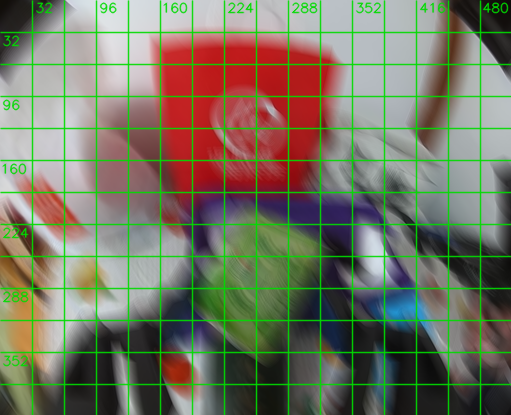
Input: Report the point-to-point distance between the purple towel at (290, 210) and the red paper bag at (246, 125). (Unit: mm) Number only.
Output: 171
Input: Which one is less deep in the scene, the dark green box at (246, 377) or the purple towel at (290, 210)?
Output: dark green box
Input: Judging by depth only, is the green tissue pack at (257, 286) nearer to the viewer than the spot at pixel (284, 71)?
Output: Yes
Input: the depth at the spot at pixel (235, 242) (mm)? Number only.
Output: 117
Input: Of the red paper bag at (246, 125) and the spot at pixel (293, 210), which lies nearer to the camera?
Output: red paper bag at (246, 125)
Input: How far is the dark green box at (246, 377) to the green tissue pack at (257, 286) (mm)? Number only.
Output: 118
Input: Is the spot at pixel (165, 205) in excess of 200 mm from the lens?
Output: Yes
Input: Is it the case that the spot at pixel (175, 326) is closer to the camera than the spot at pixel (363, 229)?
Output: Yes
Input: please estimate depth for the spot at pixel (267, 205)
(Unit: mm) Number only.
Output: 344
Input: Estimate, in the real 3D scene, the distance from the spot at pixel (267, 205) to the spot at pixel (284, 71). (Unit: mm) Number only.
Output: 215
